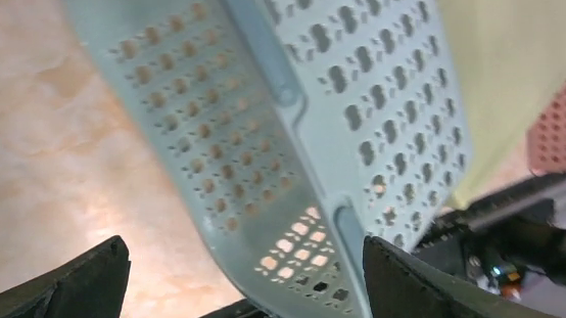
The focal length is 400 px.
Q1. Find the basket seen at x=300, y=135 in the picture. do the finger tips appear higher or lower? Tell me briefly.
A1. The finger tips are lower in the picture.

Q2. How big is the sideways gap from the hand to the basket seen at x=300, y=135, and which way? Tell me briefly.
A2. Something like 2.3 cm to the right.

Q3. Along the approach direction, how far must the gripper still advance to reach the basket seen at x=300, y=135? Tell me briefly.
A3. 5.1 cm along the approach axis.

